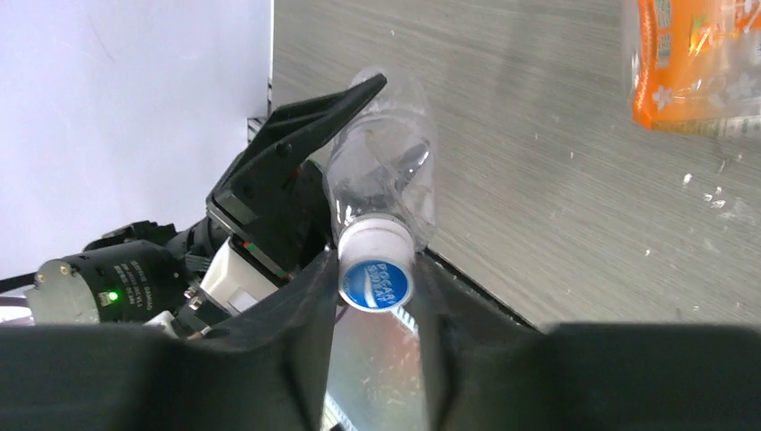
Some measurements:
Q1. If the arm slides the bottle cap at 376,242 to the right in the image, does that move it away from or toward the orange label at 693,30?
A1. toward

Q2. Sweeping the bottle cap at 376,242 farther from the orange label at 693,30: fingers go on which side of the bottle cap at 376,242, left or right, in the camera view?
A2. right

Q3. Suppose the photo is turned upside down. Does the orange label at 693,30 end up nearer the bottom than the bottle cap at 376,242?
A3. yes

